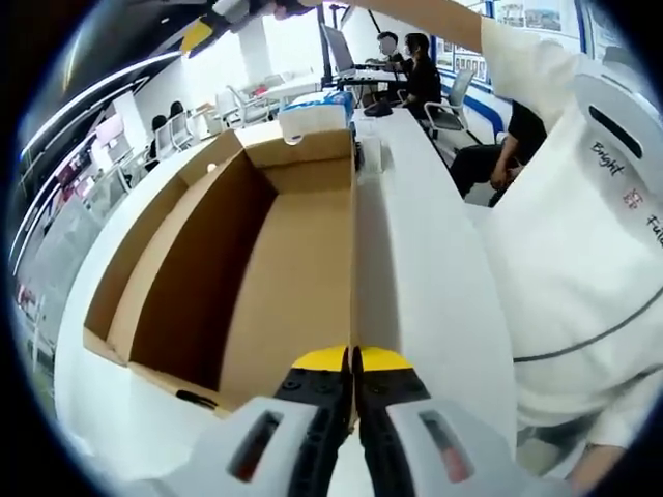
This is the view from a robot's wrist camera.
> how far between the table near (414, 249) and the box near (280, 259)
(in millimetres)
Approx. 150 mm
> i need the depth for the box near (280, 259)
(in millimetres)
Approx. 237 mm
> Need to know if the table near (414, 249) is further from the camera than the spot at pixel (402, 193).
No
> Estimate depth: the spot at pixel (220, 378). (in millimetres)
Approx. 151 mm
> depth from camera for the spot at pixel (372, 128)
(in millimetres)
Approx. 481 mm
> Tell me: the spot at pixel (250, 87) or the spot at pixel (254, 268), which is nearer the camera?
The spot at pixel (254, 268)
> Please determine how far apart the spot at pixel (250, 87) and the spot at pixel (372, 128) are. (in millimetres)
Approx. 4467 mm
